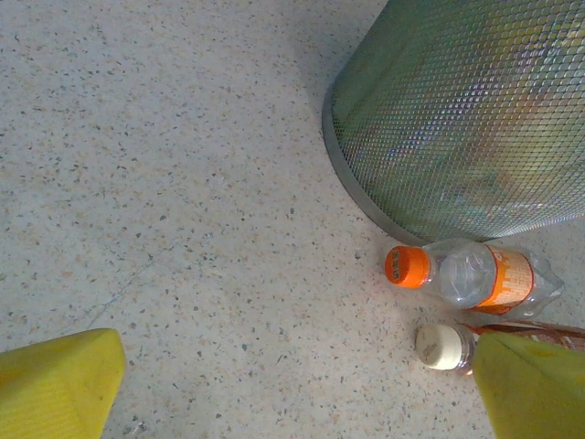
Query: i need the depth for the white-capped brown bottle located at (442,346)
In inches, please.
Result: 10.0 inches
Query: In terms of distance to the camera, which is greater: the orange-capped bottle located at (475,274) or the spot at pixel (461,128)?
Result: the orange-capped bottle located at (475,274)
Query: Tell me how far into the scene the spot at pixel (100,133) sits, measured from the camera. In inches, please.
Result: 9.0 inches
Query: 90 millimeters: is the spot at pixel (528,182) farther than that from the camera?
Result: yes
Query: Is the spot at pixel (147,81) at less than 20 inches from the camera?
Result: yes
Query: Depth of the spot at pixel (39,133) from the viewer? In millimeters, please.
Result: 213 millimeters
